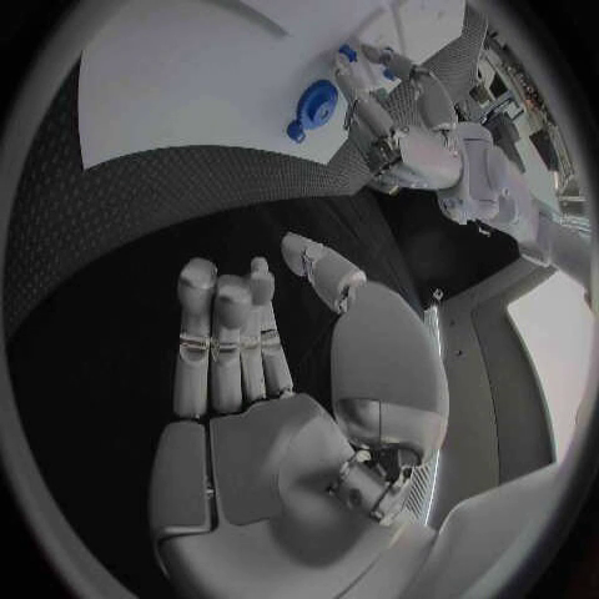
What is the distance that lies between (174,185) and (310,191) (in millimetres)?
348

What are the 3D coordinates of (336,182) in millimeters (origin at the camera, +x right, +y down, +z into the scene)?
(131, -291, 472)

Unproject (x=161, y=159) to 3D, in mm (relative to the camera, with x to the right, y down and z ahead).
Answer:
(-129, -108, 110)

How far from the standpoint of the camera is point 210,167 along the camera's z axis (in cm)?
16.6

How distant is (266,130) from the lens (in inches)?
6.56

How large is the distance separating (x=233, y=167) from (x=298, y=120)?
100 millimetres

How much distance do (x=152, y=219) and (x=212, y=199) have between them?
8.9 cm

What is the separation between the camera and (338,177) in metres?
0.446

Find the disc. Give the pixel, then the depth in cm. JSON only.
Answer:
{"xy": [311, 110], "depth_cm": 16.0}

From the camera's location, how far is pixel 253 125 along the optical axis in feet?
0.493

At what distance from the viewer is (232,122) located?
0.131m

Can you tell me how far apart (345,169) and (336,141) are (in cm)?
16.6

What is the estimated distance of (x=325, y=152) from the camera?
28.7cm

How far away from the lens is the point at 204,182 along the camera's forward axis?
0.178m

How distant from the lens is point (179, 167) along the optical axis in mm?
134
